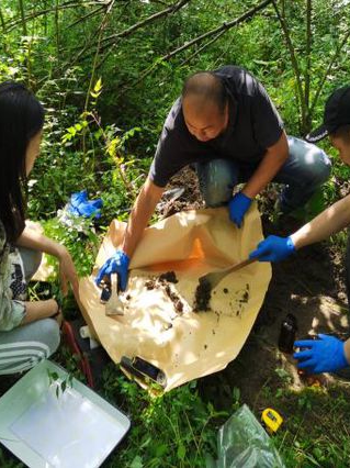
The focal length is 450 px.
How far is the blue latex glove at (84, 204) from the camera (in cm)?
289.5
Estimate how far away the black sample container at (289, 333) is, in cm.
235.5
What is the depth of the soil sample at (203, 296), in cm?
254.9
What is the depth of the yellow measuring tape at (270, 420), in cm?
202.7
